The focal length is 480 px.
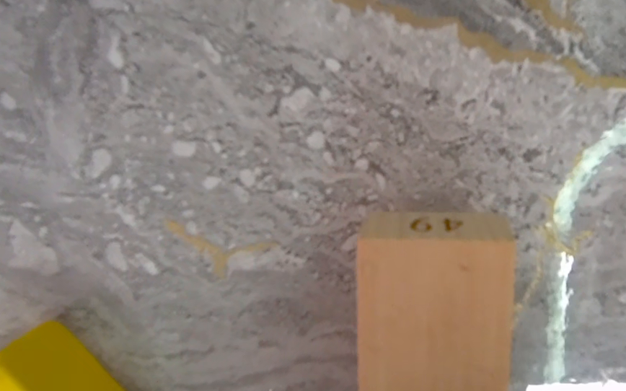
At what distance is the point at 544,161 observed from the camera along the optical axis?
8.6 centimetres

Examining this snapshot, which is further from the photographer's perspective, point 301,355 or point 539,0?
point 301,355

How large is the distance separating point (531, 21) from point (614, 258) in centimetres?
4.7

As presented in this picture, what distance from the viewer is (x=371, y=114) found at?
91mm

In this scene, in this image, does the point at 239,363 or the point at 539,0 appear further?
the point at 239,363

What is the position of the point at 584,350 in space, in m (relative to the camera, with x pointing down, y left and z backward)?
(0.030, -0.056, -0.091)

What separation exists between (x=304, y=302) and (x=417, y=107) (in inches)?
1.67

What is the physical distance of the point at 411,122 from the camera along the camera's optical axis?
89 mm

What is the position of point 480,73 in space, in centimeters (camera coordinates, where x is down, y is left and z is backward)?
(-2.1, -3.1, -8.5)

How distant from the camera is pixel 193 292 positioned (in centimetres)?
10.4

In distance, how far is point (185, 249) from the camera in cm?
10.2

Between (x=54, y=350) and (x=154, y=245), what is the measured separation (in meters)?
0.024

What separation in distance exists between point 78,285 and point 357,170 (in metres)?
0.057

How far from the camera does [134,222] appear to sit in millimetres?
103

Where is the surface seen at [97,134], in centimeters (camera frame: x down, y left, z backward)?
(-1.1, 3.7, -10.1)

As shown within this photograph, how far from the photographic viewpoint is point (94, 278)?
0.350 feet

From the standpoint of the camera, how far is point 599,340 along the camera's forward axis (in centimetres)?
9.0

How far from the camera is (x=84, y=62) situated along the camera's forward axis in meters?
0.099

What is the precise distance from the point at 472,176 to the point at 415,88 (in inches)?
0.75

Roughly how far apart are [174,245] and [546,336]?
7.5 centimetres
